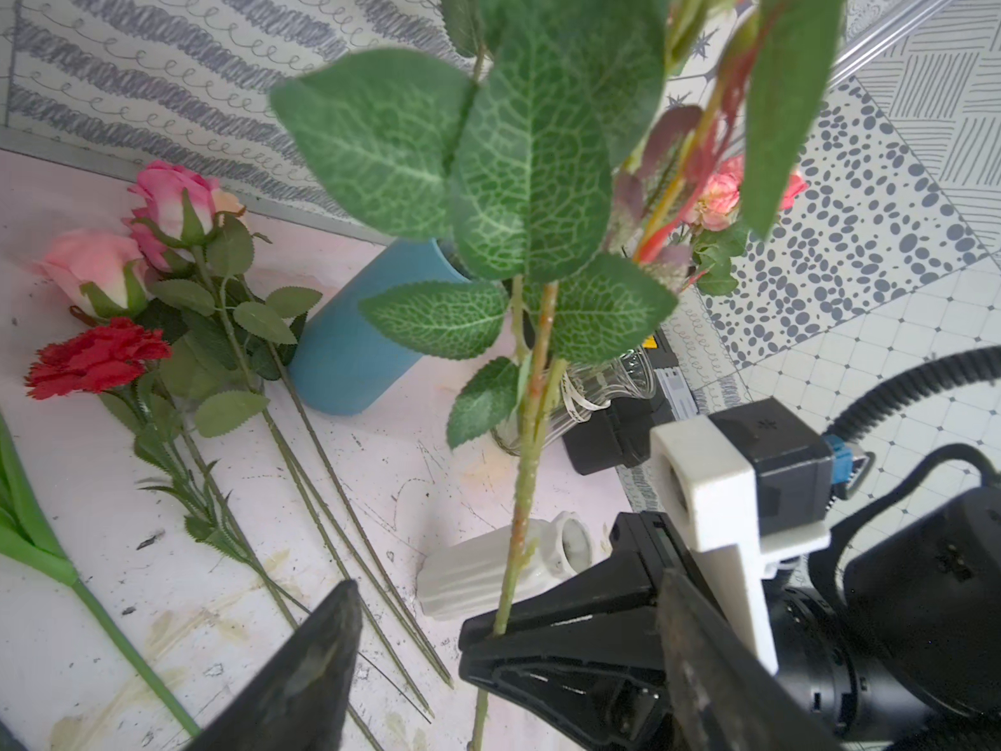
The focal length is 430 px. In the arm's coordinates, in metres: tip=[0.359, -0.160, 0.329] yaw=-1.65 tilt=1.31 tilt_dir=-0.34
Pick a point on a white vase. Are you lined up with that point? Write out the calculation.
White vase: at (463, 571)
Spot straight below the gripper: (153, 711)
Offset right in the picture ≈ 0.177 m
Offset up in the picture ≈ 0.099 m
Picture right, in the arm's axes = (cos(yaw), sin(yaw)) = (cos(-1.65), sin(-1.65)) = (-0.079, -0.997)
Picture up, in the arm's axes = (-sin(yaw), cos(yaw)) = (0.997, -0.079)
Move = offset right × picture right + offset up × picture up = 0.177 × (-0.079, -0.997) + 0.099 × (0.997, -0.079) = (0.085, -0.184) m
New position = tip + move = (0.359, -0.160) + (0.085, -0.184) = (0.444, -0.344) m
Length of the move = √(0.085² + (-0.184)²) = 0.203 m
Lined up (within 0.02 m)? 0.203 ≥ 0.02, so no
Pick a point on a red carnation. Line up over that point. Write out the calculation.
Red carnation: at (98, 360)
Spot straight below the gripper: (153, 711)
Offset right in the picture ≈ -0.120 m
Offset up in the picture ≈ 0.153 m
Picture right, in the arm's axes = (cos(yaw), sin(yaw)) = (cos(-1.65), sin(-1.65)) = (-0.079, -0.997)
Picture up, in the arm's axes = (-sin(yaw), cos(yaw)) = (0.997, -0.079)
Move = offset right × picture right + offset up × picture up = -0.120 × (-0.079, -0.997) + 0.153 × (0.997, -0.079) = (0.162, 0.108) m
New position = tip + move = (0.359, -0.160) + (0.162, 0.108) = (0.521, -0.052) m
Length of the move = √(0.162² + 0.108²) = 0.195 m
Lined up already (within 0.02 m)? 0.195 ≥ 0.02, so no
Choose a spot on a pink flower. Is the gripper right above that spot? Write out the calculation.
Pink flower: at (94, 264)
Spot straight below the gripper: (153, 711)
Offset right in the picture ≈ -0.156 m
Offset up in the picture ≈ 0.215 m
Picture right, in the arm's axes = (cos(yaw), sin(yaw)) = (cos(-1.65), sin(-1.65)) = (-0.079, -0.997)
Picture up, in the arm's axes = (-sin(yaw), cos(yaw)) = (0.997, -0.079)
Move = offset right × picture right + offset up × picture up = -0.156 × (-0.079, -0.997) + 0.215 × (0.997, -0.079) = (0.227, 0.139) m
New position = tip + move = (0.359, -0.160) + (0.227, 0.139) = (0.586, -0.021) m
Length of the move = √(0.227² + 0.139²) = 0.266 m
Lined up (within 0.02 m)? 0.266 ≥ 0.02, so no
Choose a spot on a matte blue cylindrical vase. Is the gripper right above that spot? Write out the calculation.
Matte blue cylindrical vase: at (348, 362)
Spot straight below the gripper: (153, 711)
Offset right in the picture ≈ 0.018 m
Offset up in the picture ≈ 0.220 m
Picture right, in the arm's axes = (cos(yaw), sin(yaw)) = (cos(-1.65), sin(-1.65)) = (-0.079, -0.997)
Picture up, in the arm's axes = (-sin(yaw), cos(yaw)) = (0.997, -0.079)
Move = offset right × picture right + offset up × picture up = 0.018 × (-0.079, -0.997) + 0.220 × (0.997, -0.079) = (0.218, -0.035) m
New position = tip + move = (0.359, -0.160) + (0.218, -0.035) = (0.577, -0.195) m
Length of the move = √(0.218² + (-0.035)²) = 0.221 m
Lined up (within 0.02 m)? 0.221 ≥ 0.02, so no
